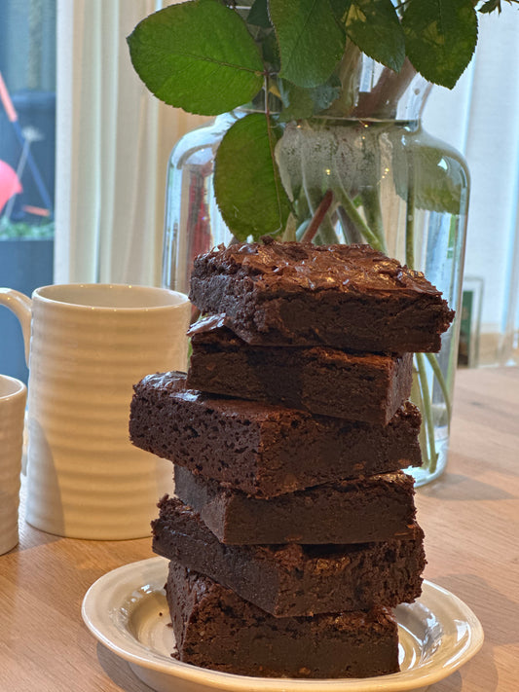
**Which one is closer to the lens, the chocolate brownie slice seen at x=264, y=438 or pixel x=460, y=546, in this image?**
The chocolate brownie slice seen at x=264, y=438 is the nearer one.

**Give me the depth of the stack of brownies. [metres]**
Roughly 0.392 m.

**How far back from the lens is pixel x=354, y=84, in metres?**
The camera is 0.517 m from pixel x=354, y=84.

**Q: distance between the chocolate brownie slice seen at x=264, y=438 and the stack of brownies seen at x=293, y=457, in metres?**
0.012 m

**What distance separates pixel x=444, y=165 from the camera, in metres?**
Pixel x=444, y=165 sits about 0.533 m away.

